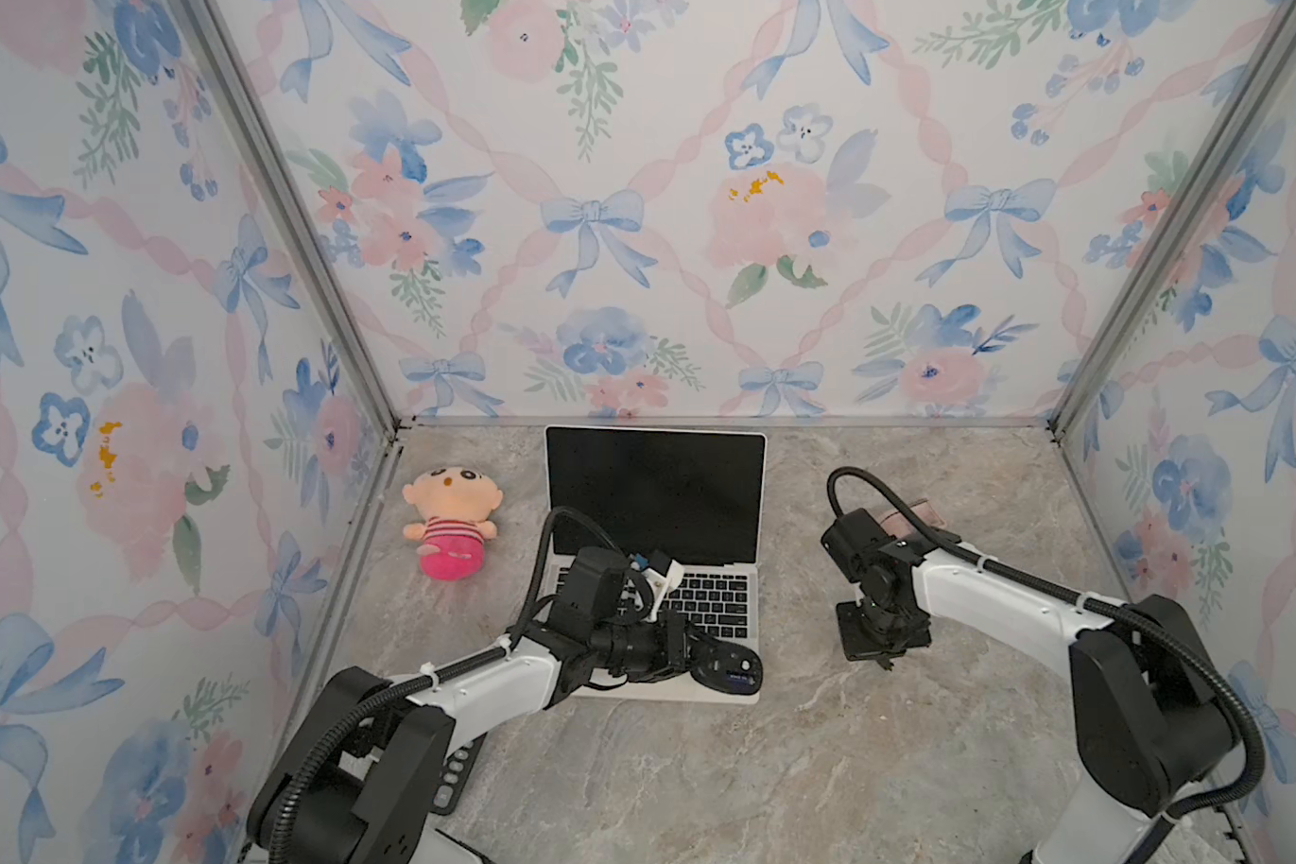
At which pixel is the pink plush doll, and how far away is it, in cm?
(455, 505), 103.5 cm
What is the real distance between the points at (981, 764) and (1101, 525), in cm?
51.3
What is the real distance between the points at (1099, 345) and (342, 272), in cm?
116.2
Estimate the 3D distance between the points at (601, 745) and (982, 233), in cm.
86.7
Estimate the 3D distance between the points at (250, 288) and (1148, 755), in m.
1.04
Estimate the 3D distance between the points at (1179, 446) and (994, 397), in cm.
30.7
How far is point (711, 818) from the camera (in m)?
0.83
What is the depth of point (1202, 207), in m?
0.92
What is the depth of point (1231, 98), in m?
0.85
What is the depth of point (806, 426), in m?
1.22
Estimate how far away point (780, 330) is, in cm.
112.2
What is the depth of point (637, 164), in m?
0.93
